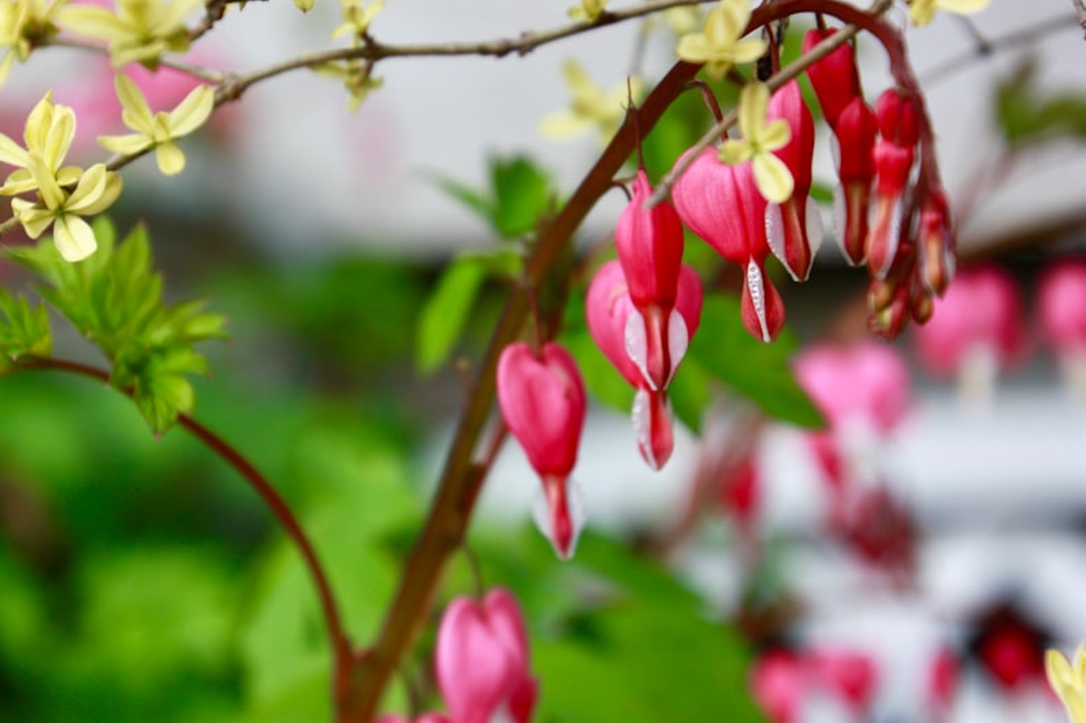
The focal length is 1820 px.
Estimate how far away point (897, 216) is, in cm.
22.0
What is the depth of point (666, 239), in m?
0.229
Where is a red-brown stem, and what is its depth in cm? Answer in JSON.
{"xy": [268, 499], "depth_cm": 28.9}
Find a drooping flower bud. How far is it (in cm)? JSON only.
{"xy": [546, 428], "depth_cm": 24.9}
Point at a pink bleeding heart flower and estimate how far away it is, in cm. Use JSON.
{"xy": [651, 284], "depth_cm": 23.0}
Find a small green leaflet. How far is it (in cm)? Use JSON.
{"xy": [93, 313], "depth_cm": 27.5}
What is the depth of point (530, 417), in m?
0.250
